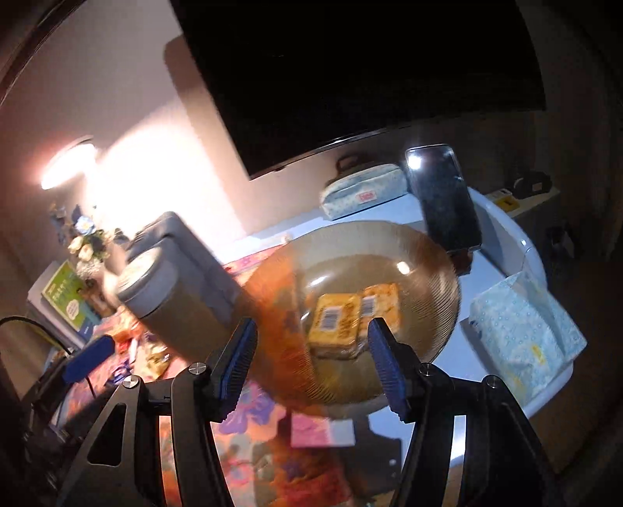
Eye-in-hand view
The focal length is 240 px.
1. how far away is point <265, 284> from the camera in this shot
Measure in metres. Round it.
approximately 0.35 metres
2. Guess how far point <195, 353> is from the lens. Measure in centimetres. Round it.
approximately 21 centimetres
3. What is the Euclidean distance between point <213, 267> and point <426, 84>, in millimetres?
approximately 522 millimetres
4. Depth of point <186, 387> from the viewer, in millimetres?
approximately 62 millimetres
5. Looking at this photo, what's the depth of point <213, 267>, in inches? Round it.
approximately 11 inches
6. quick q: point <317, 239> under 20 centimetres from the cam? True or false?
false
